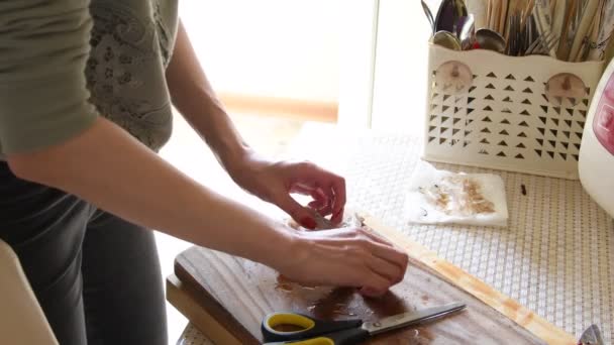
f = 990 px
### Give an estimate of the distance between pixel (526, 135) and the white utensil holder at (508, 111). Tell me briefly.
About 0.05 metres apart.

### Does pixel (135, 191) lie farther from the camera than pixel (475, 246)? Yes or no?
No

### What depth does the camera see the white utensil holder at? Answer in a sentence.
It's about 1.45 metres away.

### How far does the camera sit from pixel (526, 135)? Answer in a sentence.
I'd estimate 1.46 metres.

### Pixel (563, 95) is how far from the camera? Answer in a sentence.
Pixel (563, 95) sits about 1.41 metres away.

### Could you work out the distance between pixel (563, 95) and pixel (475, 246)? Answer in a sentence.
I'd say 0.28 metres.

